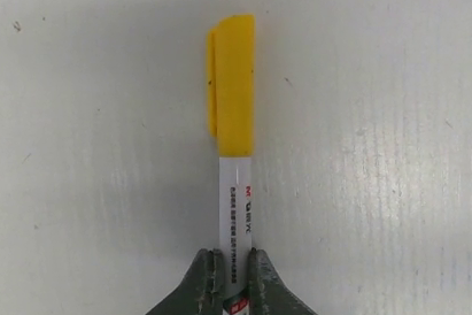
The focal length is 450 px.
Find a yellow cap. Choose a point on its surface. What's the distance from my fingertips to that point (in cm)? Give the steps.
Where the fingertips would meet: pixel (238, 260), depth ≈ 14.9 cm
Yellow cap: pixel (231, 40), depth ≈ 12.9 cm
Forward = object depth - fingertip depth = 12.9 - 14.9 = -2.0 cm
Right of the fingertips ≈ -0.2 cm
Down from the fingertips ≈ -6.5 cm
Straight-line distance = √(forward² + right² + down²) = √((-2.0)² + (-0.2)² + (-6.5)²) = 6.8 cm
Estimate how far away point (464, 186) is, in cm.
14.2
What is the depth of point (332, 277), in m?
0.151
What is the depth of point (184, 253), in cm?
15.4
